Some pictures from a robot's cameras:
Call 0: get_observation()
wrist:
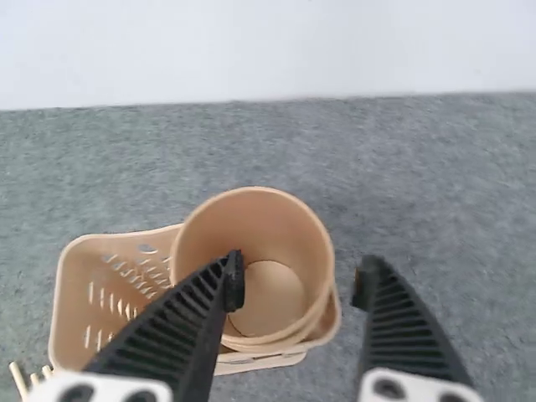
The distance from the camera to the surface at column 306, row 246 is 21.8cm.
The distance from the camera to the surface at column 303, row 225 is 20.4cm.
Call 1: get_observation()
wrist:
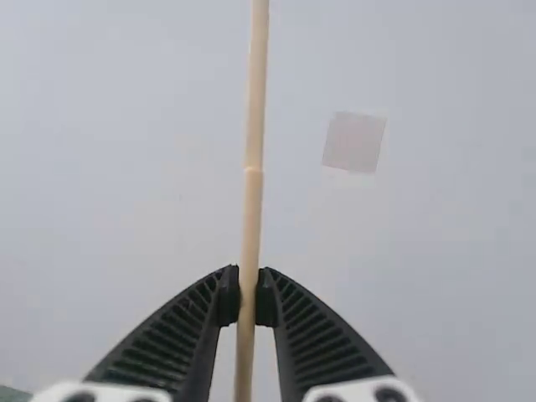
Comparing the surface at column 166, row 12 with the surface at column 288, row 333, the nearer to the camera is the surface at column 288, row 333.
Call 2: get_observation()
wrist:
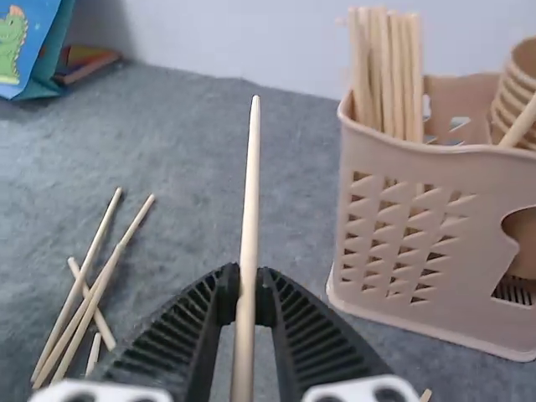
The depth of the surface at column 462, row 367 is 24.8cm.
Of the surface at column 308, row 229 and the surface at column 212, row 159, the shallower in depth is the surface at column 308, row 229.
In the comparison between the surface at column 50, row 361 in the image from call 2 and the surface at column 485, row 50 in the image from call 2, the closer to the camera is the surface at column 50, row 361 in the image from call 2.
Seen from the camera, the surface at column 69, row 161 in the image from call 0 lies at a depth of 43.6cm.
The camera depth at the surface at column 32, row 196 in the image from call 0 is 41.3cm.
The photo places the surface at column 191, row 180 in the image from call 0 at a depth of 42.4cm.
